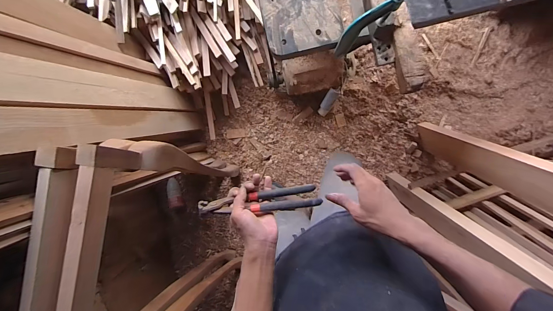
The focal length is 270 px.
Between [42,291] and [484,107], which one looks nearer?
[42,291]

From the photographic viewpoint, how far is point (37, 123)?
0.559 m

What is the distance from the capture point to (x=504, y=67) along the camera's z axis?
1367 millimetres

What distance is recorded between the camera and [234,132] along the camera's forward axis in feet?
4.609

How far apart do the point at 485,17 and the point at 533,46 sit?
0.284m

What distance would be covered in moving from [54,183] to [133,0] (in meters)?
0.909

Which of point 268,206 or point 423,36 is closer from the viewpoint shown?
point 268,206

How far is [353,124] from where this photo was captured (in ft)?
4.564

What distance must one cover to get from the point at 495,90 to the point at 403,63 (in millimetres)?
1124

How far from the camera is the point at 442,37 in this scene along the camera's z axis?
135.0 cm

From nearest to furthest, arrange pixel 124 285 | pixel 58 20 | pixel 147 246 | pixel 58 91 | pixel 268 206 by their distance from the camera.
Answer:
1. pixel 268 206
2. pixel 58 91
3. pixel 58 20
4. pixel 124 285
5. pixel 147 246

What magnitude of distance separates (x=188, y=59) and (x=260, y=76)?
0.342 m

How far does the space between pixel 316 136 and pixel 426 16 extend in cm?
80.0

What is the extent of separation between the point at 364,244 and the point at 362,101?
0.999 metres

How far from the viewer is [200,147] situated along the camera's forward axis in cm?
140.0

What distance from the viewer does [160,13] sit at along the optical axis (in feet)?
3.681

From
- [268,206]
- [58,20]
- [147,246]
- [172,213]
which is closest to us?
[268,206]

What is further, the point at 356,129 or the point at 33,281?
the point at 356,129

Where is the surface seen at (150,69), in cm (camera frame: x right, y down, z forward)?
(-50.9, -35.0, 110.3)

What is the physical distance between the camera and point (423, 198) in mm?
1082

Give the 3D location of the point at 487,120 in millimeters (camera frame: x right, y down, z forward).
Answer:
(1073, -180, 1384)

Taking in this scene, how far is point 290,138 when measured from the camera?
1400 mm

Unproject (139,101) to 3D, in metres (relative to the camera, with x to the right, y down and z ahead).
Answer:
(-0.460, -0.180, 0.915)
